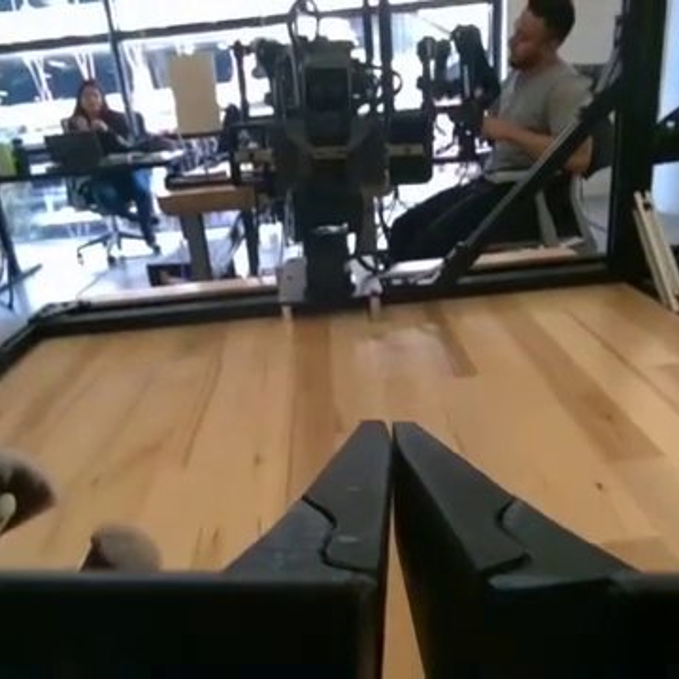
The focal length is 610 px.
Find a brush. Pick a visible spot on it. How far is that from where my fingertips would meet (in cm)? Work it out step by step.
Where the fingertips would meet: at (392, 452), depth ≈ 11.0 cm
Brush: at (125, 553), depth ≈ 20.1 cm
Ahead = object depth - fingertip depth = 20.1 - 11.0 = 9.1 cm
Right of the fingertips ≈ -8.0 cm
Down from the fingertips ≈ 5.0 cm
Distance = √(ahead² + right² + down²) = √(9.1² + (-8.0)² + 5.0²) = 13.1 cm
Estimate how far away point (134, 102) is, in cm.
363.2
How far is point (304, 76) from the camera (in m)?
0.549
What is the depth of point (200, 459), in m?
0.462
